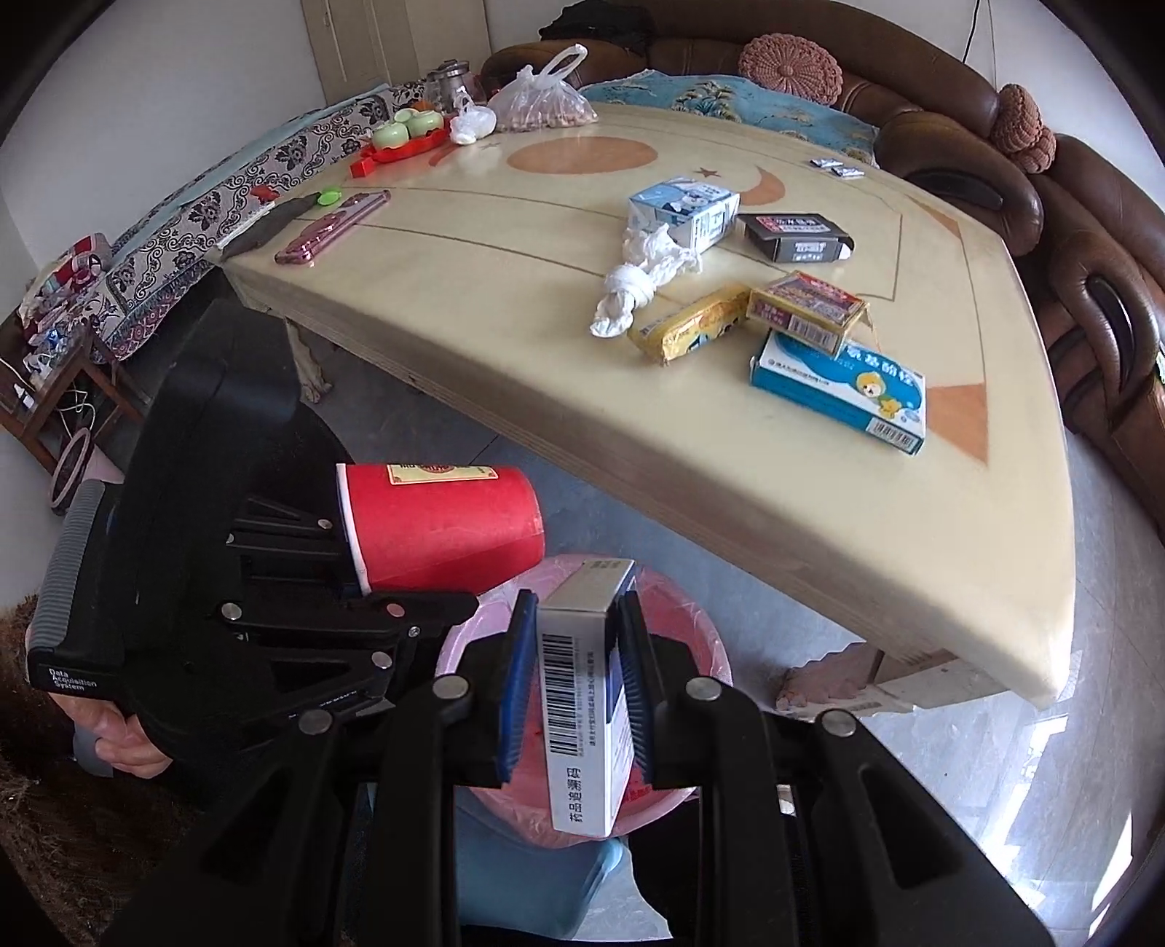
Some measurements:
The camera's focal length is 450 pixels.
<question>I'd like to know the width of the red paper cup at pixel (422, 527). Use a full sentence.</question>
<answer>Side to side, the width of the red paper cup at pixel (422, 527) is about 2.2 inches.</answer>
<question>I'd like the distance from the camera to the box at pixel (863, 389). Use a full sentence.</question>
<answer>Seen from the camera, the box at pixel (863, 389) lies at a depth of 8.5 inches.</answer>
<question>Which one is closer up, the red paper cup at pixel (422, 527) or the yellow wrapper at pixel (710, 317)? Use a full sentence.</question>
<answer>Of the red paper cup at pixel (422, 527) and the yellow wrapper at pixel (710, 317), the shallower in depth is the red paper cup.</answer>
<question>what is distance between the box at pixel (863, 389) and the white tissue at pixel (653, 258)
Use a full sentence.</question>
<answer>The straight-line distance between the box at pixel (863, 389) and the white tissue at pixel (653, 258) is 6.9 inches.</answer>
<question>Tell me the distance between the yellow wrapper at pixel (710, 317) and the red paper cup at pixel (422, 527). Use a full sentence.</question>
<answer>As the crow flies, the yellow wrapper at pixel (710, 317) to the red paper cup at pixel (422, 527) is 7.9 inches.</answer>
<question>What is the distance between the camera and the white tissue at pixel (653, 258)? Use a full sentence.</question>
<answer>The distance from the camera to the white tissue at pixel (653, 258) is 11.6 inches.</answer>
